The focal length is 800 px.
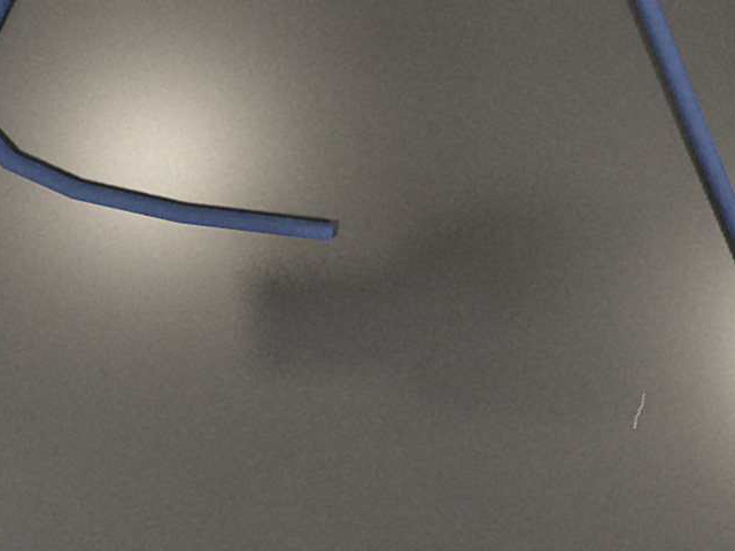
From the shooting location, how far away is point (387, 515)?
0.645 feet

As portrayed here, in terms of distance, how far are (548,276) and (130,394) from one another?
100mm

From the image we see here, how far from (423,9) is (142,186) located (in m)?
0.069

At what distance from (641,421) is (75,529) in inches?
5.51

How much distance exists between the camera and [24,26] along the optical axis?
0.533 feet

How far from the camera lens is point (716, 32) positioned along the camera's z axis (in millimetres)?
159

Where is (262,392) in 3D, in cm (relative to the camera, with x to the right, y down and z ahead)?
(-2.4, 2.7, 18.7)

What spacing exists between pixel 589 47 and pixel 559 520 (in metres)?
0.113

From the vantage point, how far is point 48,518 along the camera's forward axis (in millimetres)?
199

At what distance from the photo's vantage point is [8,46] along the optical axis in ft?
0.537

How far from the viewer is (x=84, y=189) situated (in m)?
0.169

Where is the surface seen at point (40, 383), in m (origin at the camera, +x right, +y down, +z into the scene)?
(-0.075, 0.025, 0.187)

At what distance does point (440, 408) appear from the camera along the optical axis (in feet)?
0.614

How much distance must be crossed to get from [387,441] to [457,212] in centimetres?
5.8

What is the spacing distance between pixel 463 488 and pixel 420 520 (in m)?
0.014

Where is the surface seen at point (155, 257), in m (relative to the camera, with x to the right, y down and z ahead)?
(-0.046, -0.004, 0.177)

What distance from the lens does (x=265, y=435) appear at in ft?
0.624

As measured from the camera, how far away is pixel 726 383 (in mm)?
183
